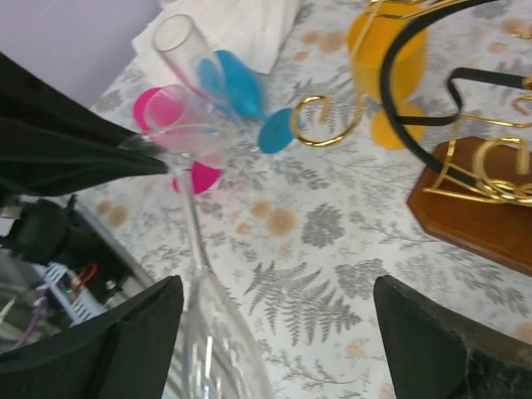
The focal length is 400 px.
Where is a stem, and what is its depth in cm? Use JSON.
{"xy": [183, 176], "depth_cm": 24.6}
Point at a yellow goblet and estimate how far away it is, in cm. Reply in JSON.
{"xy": [410, 60], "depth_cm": 38.3}
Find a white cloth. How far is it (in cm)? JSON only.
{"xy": [247, 18], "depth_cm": 66.1}
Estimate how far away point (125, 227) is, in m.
0.640
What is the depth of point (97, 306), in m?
0.601
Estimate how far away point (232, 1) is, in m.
0.671
